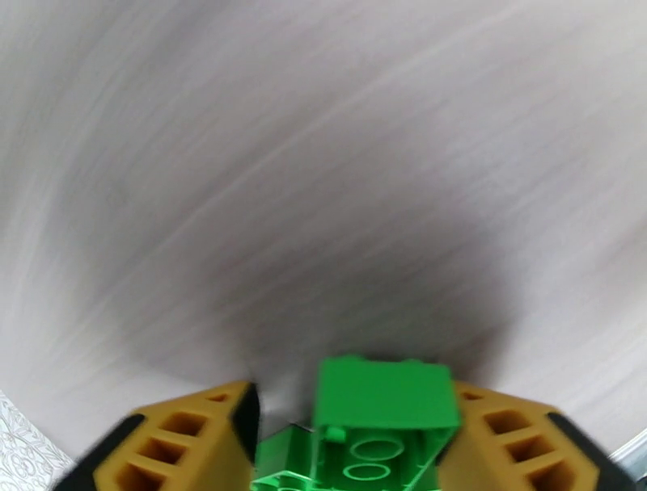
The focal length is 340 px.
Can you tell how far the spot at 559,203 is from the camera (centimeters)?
6.0
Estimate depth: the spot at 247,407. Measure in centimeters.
8.2
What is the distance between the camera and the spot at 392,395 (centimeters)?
6.7
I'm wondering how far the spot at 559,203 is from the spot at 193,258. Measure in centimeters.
8.1
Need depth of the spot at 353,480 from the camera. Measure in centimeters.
7.8
